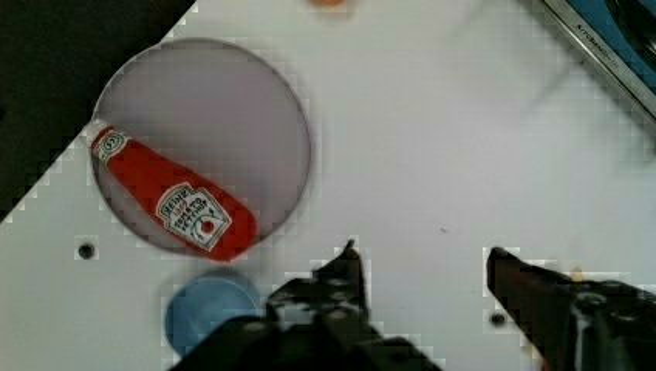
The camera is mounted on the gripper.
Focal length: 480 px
the spot at pixel (x=184, y=252) range from camera: 54.7 cm
depth to the spot at pixel (x=435, y=98): 55.8 cm
distance from camera to the spot at pixel (x=440, y=84): 55.8 cm
